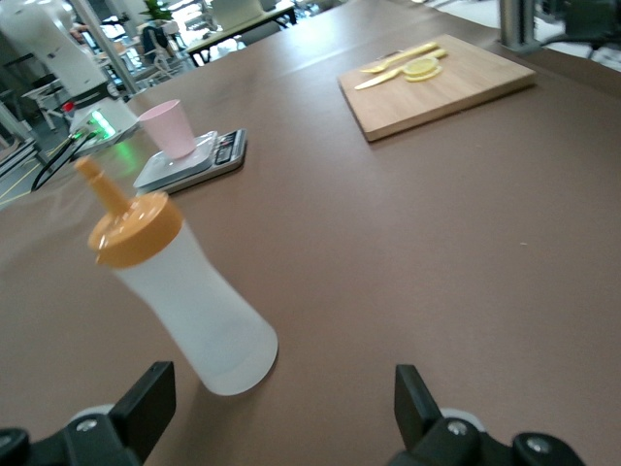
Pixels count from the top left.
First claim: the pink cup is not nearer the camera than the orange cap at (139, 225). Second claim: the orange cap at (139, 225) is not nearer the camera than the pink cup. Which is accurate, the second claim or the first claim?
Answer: The first claim.
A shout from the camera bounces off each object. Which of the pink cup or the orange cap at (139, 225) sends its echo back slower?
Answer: The pink cup.
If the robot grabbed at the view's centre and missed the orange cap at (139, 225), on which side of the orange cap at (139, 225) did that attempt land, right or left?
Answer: Right.
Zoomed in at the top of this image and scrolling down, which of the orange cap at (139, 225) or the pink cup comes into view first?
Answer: The pink cup.
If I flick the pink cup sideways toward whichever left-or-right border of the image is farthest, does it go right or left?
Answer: Right.
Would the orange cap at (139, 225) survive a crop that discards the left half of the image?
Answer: No.
